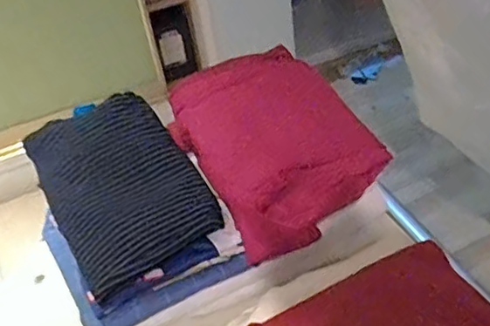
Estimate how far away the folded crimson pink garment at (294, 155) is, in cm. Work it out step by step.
Edge pixels: (213, 66), (318, 239)
Physical span: about 24.8 cm
Span in the image = sqrt((318 - 213)^2 + (239 - 66)^2) = 202 px
Focal length: about 580 px
Depth = focal length * physical span / span in the image = 580 * 24.8 / 202 = 71.2 cm
